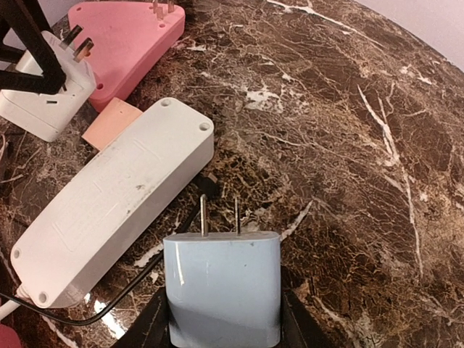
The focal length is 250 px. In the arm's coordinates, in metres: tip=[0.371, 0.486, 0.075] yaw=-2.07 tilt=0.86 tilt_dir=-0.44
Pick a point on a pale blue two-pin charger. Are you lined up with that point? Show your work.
Pale blue two-pin charger: pixel (222, 282)
Going straight down, the gripper lands at: (226, 300)
Gap right in the image ≈ 0.000 m
Gap up in the image ≈ 0.009 m
Image right, in the arm's axes = (cos(yaw), sin(yaw)) = (cos(-2.07), sin(-2.07)) = (-0.479, -0.878)
Image up, in the arm's axes = (-sin(yaw), cos(yaw)) = (0.878, -0.479)
Move = gap right · image right + gap up · image up = 0.000 · (-0.479, -0.878) + 0.009 · (0.878, -0.479) = (0.008, -0.004) m
Target = tip + move = (0.371, 0.486) + (0.008, -0.004) = (0.379, 0.482) m
Length of the move = √(0.008² + (-0.004)²) = 0.009 m
Lined up (within 0.02 m)? 0.009 < 0.02, so yes
